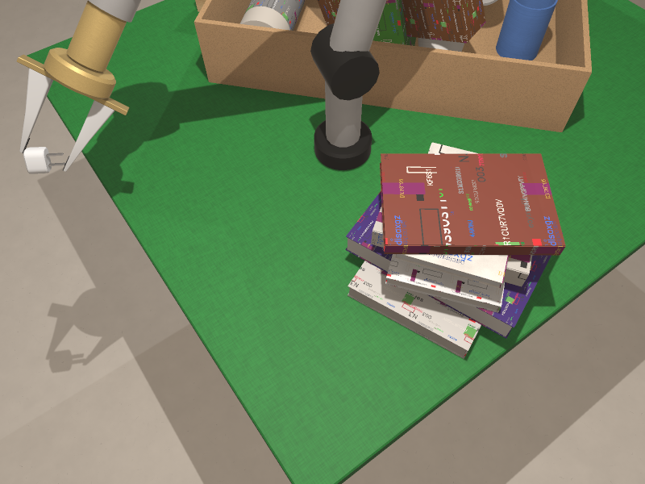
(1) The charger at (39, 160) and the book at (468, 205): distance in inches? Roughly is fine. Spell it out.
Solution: Twenty inches.
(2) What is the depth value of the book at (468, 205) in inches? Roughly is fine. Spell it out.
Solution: Twenty-five inches.
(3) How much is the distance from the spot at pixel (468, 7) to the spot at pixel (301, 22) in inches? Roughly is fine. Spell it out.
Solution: Fourteen inches.
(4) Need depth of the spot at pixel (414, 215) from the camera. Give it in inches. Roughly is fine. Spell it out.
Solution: Twenty-four inches.
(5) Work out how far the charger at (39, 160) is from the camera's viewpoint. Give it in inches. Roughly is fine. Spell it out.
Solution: Twenty-six inches.
